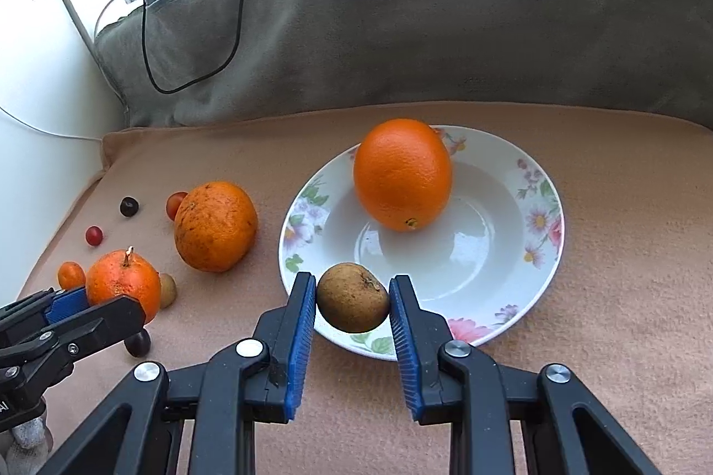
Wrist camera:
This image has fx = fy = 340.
The big orange at column 402, row 174 is how far from the flowered plate at column 488, row 257? Answer: 7 centimeters
Check whether the width of the big orange at column 402, row 174 is under 8 centimeters. Answer: Yes
Seen from the camera, which is farther off, the big orange at column 402, row 174 or the brown round fruit at column 350, row 298? Answer: The big orange
Guess how far the flowered plate at column 488, row 257 is from the lens. Answer: 20 centimeters
